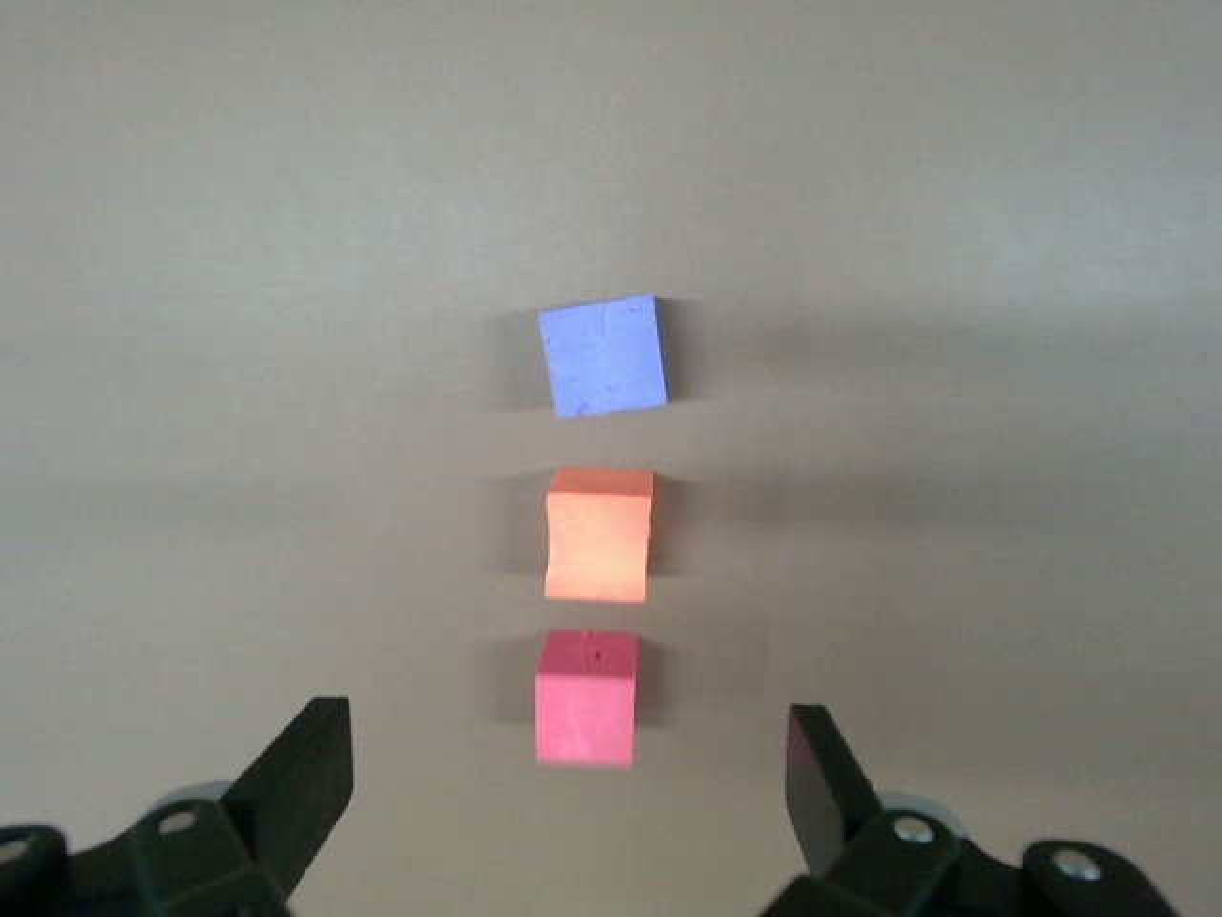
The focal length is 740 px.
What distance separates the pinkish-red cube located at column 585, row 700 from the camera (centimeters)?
44.6 cm.
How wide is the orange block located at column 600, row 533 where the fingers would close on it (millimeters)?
58 mm.
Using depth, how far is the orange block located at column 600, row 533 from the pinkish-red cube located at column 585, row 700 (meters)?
0.107 m.
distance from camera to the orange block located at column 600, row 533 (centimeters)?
42.0 cm.
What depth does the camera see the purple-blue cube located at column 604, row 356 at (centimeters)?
39.5 cm.
